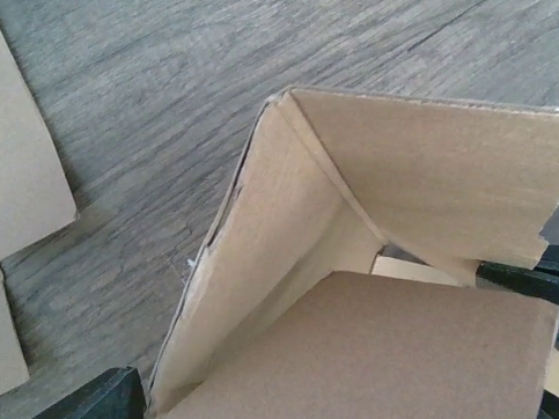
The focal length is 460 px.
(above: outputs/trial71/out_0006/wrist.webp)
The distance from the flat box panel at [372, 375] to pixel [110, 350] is 21.8 centimetres.
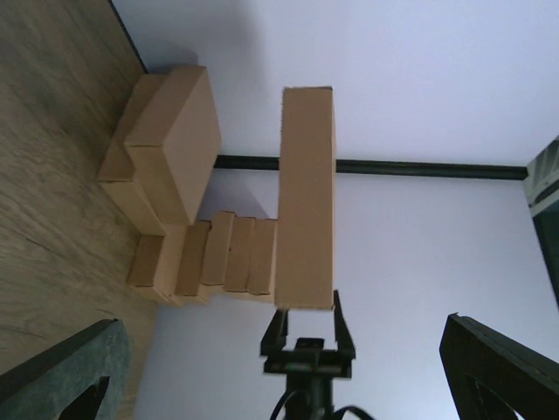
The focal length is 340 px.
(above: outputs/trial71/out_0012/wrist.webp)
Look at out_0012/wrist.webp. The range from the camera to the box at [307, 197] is 38.7 centimetres.
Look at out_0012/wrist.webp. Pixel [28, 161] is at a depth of 41.2 centimetres.
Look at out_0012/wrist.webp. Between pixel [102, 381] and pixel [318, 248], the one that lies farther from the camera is pixel [318, 248].
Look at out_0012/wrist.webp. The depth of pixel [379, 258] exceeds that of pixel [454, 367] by 79.0 centimetres.
